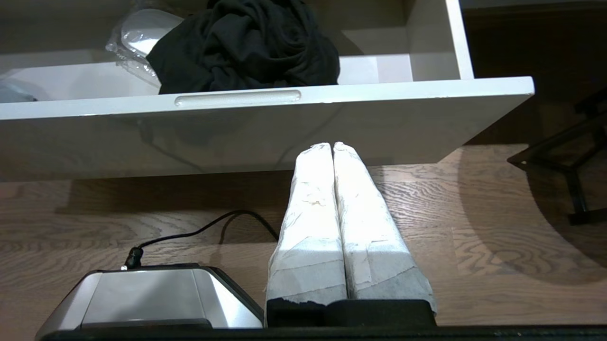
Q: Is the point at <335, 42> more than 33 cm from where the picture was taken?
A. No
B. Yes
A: B
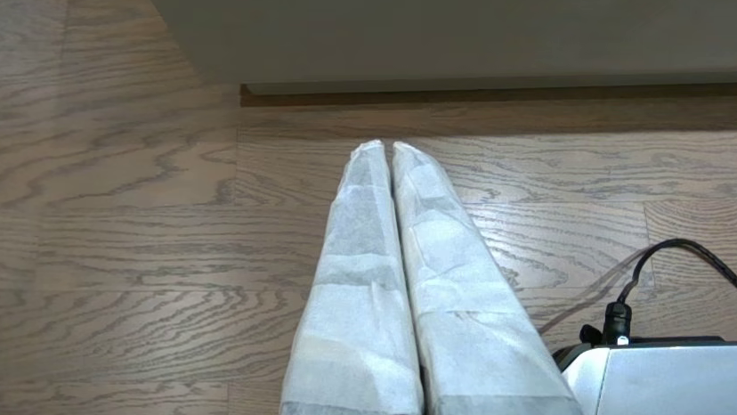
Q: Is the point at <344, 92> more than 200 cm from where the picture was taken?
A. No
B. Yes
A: A
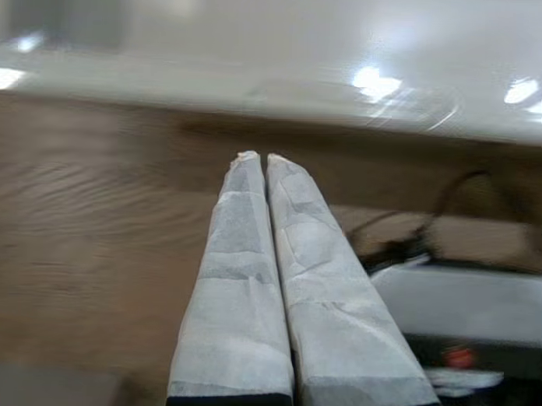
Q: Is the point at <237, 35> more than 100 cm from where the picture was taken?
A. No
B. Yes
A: A
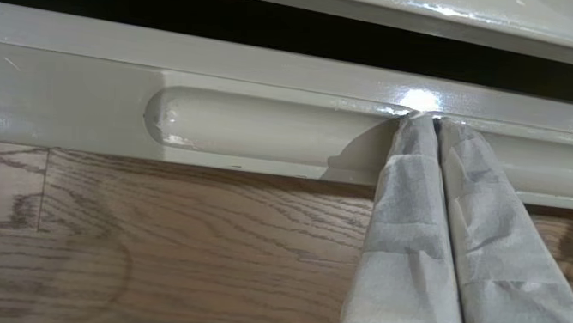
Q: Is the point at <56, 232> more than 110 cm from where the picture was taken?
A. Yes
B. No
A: B
